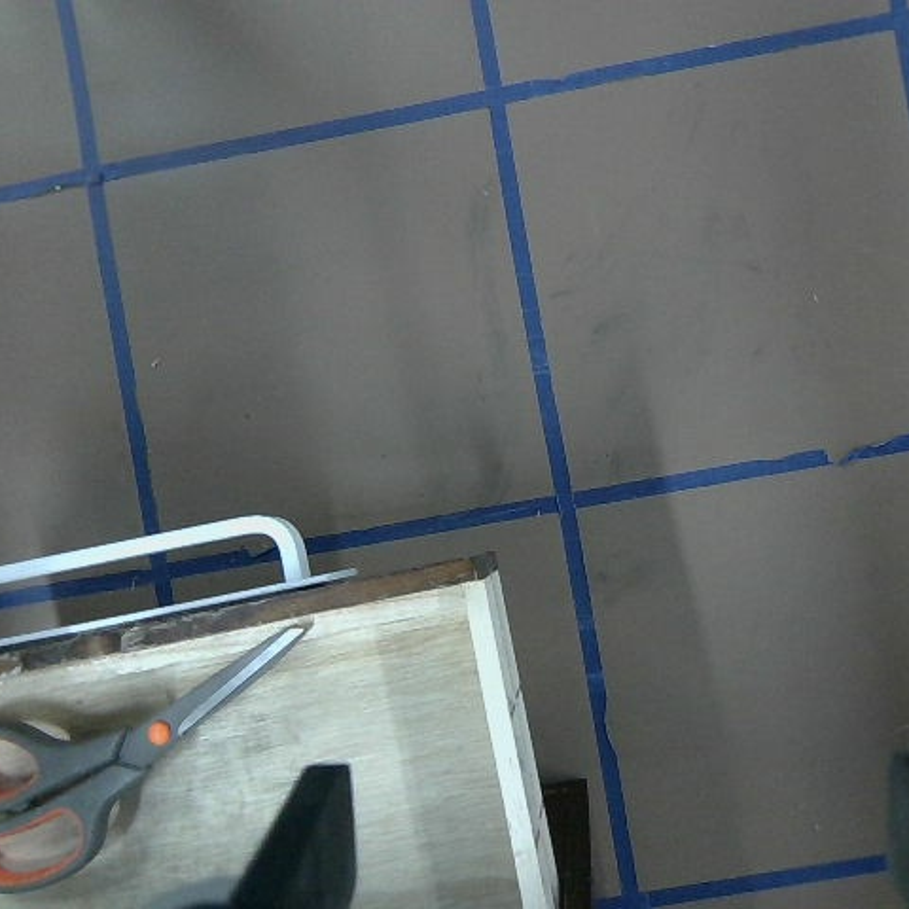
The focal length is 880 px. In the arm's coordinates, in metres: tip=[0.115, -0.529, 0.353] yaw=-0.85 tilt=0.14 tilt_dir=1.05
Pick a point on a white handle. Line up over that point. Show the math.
White handle: pixel (256, 525)
Spot straight below the gripper: (601, 577)
Error right in the picture ≈ -0.144 m
Error up in the picture ≈ 0.040 m
Picture right, in the arm's axes = (cos(yaw), sin(yaw)) = (cos(-0.85), sin(-0.85)) = (0.660, -0.751)
Picture up, in the arm's axes = (-sin(yaw), cos(yaw)) = (0.751, 0.660)
Move = error right · picture right + error up · picture up = -0.144 · (0.660, -0.751) + 0.040 · (0.751, 0.660) = (-0.065, 0.135) m
Goal = tip + move = (0.115, -0.529) + (-0.065, 0.135) = (0.050, -0.394) m
Length of the move = √((-0.065)² + 0.135²) = 0.150 m
Lined up before moving (within 0.02 m)? 0.150 ≥ 0.02, so no
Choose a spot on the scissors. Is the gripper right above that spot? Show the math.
Scissors: pixel (55, 790)
Spot straight below the gripper: (601, 577)
Error right in the picture ≈ -0.230 m
Error up in the picture ≈ -0.069 m
Picture right, in the arm's axes = (cos(yaw), sin(yaw)) = (cos(-0.85), sin(-0.85)) = (0.660, -0.751)
Picture up, in the arm's axes = (-sin(yaw), cos(yaw)) = (0.751, 0.660)
Move = error right · picture right + error up · picture up = -0.230 · (0.660, -0.751) + (-0.069) · (0.751, 0.660) = (-0.204, 0.127) m
Goal = tip + move = (0.115, -0.529) + (-0.204, 0.127) = (-0.089, -0.402) m
Length of the move = √((-0.204)² + 0.127²) = 0.240 m
Lined up (within 0.02 m)? 0.240 ≥ 0.02, so no
